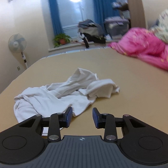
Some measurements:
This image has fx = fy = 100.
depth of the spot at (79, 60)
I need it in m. 0.58 m
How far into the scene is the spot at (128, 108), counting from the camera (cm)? 26 cm
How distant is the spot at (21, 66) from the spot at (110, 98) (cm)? 259 cm
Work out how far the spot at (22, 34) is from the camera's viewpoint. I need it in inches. 70 in
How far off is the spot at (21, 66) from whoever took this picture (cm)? 215 cm
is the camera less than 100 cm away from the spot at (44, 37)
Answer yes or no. no
